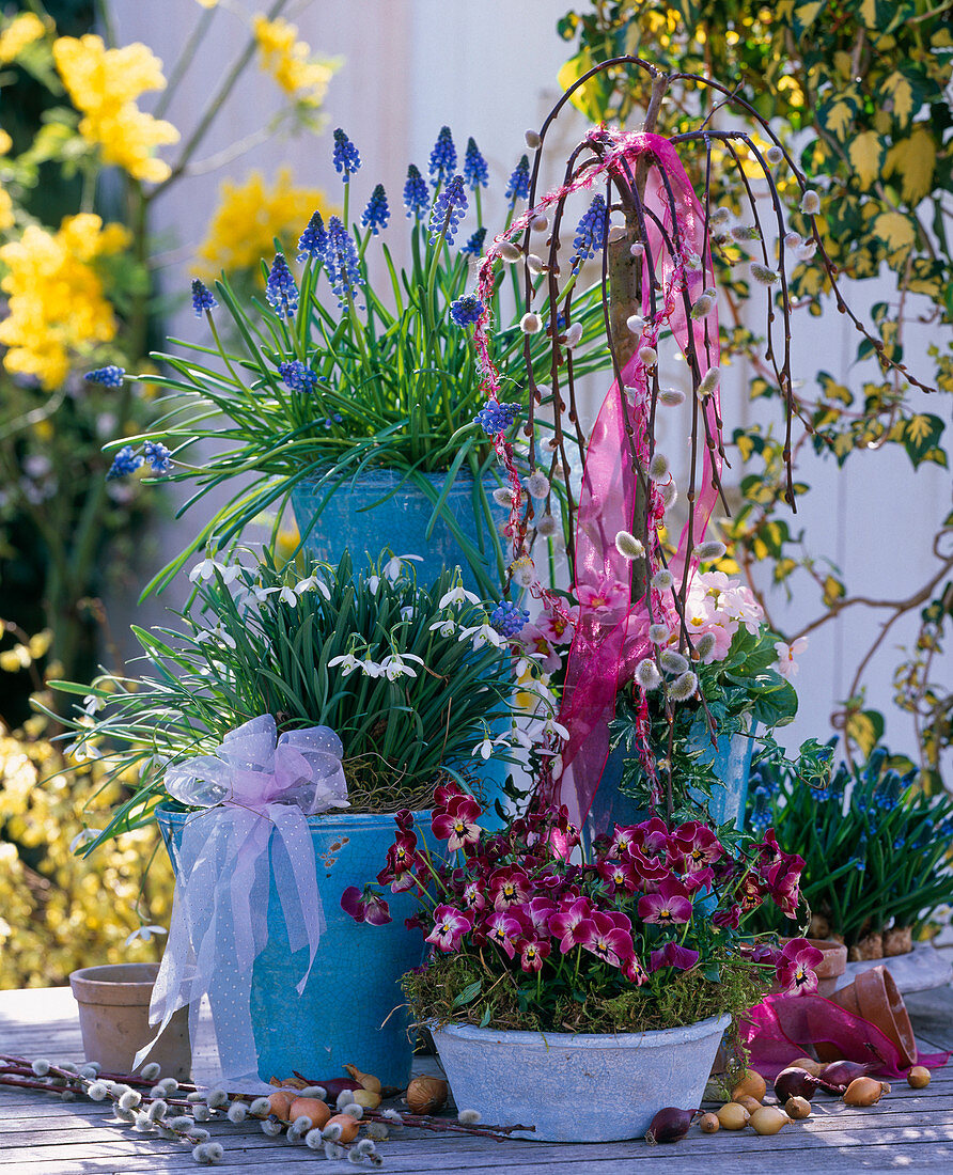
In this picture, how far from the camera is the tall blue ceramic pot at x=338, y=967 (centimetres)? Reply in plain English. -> Looks like 118 cm.
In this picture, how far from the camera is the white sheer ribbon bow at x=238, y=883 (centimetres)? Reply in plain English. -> Looks like 115 cm.
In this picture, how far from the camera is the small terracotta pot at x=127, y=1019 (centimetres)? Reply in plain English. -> Looks like 124 cm.
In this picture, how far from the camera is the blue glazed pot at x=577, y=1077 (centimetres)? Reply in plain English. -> Looks like 109 cm.
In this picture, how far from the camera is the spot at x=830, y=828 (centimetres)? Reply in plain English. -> Looks like 138 cm.
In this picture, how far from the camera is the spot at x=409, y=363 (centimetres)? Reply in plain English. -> Looks like 134 cm.
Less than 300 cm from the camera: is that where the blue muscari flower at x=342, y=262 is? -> Yes
